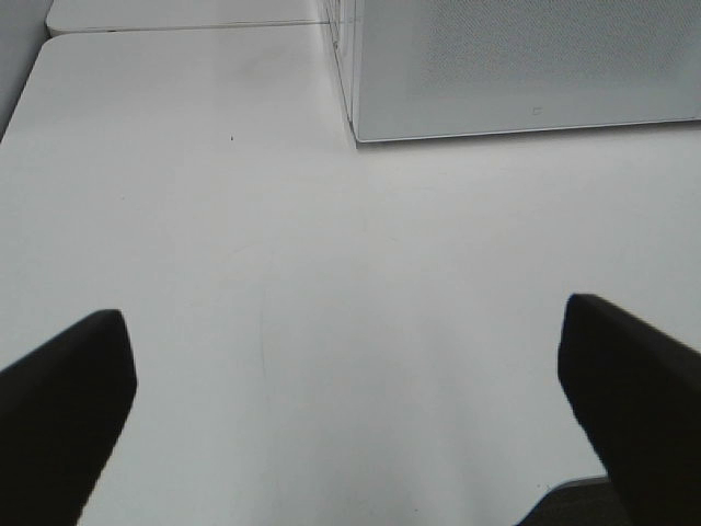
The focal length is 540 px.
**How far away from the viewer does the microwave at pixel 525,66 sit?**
48 cm

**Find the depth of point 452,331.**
40 cm

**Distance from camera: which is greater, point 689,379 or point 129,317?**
Point 129,317

